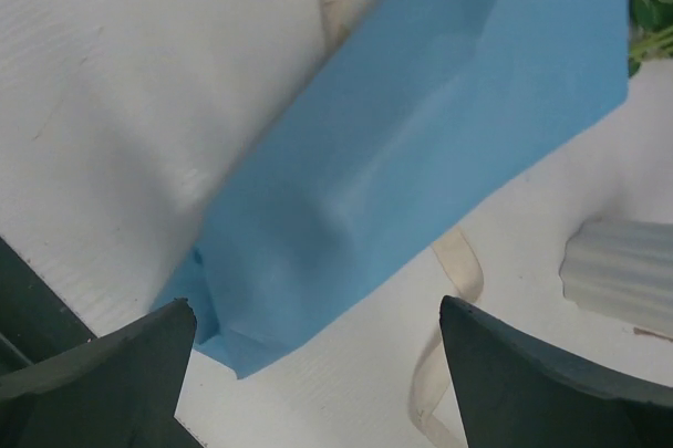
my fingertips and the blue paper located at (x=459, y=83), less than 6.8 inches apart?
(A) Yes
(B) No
(A)
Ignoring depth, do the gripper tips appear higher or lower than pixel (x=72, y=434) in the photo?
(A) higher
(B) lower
(A)
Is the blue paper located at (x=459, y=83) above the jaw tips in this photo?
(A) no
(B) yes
(B)
